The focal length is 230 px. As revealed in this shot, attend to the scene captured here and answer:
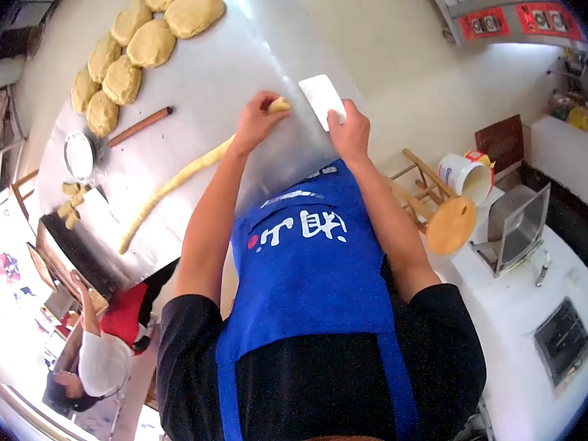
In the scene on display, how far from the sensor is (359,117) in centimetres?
39.8

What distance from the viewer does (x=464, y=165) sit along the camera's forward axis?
1.069 meters

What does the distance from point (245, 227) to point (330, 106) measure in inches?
13.30

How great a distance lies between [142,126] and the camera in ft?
1.696

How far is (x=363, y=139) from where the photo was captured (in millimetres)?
417

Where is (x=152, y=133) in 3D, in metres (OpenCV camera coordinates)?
(-0.410, -0.252, 0.532)

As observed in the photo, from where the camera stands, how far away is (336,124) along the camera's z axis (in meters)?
0.429

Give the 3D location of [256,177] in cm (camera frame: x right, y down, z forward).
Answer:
(-11.0, -12.6, 65.2)

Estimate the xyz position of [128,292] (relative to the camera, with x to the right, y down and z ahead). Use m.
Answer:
(-0.797, 0.357, 0.846)

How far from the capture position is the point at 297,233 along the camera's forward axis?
39.7cm

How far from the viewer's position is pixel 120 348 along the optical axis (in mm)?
740

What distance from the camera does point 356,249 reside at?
0.364 meters

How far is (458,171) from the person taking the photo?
3.613 ft
